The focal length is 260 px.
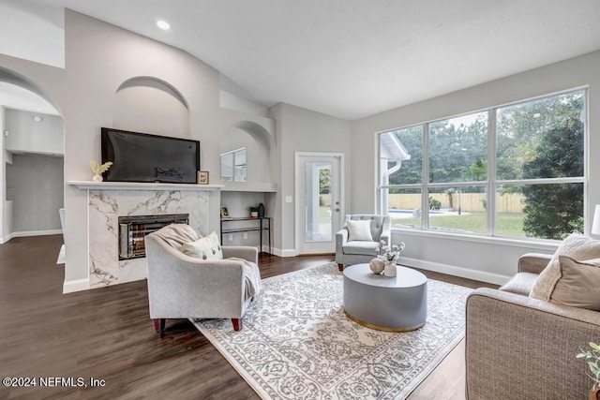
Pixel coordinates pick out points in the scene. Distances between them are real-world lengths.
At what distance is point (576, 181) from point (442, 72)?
6.63 ft

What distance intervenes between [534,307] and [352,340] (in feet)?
4.20

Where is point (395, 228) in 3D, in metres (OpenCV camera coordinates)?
(1.73, 0.51, 4.76)

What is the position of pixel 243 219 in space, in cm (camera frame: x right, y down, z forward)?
(-113, 39, 521)

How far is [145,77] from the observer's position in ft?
12.4

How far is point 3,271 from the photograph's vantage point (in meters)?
4.00

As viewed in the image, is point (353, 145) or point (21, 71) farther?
point (353, 145)

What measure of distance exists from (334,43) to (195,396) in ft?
11.9

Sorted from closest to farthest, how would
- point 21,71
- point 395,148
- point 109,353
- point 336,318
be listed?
point 109,353 < point 336,318 < point 21,71 < point 395,148

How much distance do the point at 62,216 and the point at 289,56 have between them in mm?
4004

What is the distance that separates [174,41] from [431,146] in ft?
14.0

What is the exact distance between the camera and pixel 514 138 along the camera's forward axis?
11.5 ft

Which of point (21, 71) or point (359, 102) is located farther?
point (359, 102)

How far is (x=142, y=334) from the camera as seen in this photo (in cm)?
223

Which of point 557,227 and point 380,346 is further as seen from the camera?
point 557,227

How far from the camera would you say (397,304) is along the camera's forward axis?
223 cm

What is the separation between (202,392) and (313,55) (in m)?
3.72

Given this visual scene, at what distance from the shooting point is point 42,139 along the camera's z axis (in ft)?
22.4

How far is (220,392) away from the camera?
5.17 ft

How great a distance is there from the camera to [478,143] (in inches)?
150

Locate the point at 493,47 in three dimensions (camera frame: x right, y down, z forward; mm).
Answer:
(2145, -1693, 2900)

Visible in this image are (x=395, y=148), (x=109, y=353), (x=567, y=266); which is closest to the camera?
(x=567, y=266)

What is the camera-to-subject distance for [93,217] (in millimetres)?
3369
